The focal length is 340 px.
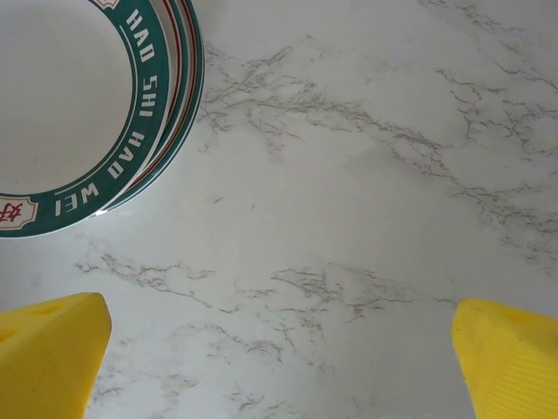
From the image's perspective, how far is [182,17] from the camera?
8.12 inches

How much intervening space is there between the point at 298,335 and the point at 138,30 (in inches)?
8.72

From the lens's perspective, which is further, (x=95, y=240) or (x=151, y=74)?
(x=95, y=240)

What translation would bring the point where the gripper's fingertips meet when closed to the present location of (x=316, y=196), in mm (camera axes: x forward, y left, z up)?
(143, -26, 37)

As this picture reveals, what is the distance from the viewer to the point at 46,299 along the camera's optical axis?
0.24 meters

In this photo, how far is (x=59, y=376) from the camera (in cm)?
7.6

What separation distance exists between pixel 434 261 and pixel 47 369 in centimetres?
23.0

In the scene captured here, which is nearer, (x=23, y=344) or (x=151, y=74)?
(x=23, y=344)

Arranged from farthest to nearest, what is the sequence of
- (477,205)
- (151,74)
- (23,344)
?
(477,205) > (151,74) > (23,344)

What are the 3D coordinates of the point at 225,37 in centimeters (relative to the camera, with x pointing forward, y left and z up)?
(23.9, 3.7, 11.9)

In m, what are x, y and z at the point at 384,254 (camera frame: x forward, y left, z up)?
(0.238, -0.075, -0.032)

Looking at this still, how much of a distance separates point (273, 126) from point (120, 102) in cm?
9.9

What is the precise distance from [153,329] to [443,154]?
23.8 centimetres

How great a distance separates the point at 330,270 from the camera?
23.9 centimetres

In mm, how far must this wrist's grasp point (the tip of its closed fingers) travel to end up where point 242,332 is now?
157

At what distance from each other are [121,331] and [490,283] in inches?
10.33

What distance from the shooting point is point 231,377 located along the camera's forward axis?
239 millimetres

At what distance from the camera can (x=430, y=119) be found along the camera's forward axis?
0.780ft

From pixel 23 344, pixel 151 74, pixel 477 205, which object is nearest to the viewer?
pixel 23 344

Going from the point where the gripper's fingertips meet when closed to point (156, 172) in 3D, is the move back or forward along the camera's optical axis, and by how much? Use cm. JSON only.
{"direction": "forward", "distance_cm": 11.4}

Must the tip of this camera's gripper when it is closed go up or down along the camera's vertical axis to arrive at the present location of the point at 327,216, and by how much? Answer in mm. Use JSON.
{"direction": "up", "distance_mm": 23}

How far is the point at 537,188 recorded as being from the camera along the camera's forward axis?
0.778 feet

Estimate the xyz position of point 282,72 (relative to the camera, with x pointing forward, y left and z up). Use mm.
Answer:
(238, -4, 95)

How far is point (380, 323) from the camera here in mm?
238

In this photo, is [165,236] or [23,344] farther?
[165,236]

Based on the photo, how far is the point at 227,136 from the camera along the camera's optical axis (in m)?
0.24

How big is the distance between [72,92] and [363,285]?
0.23 metres
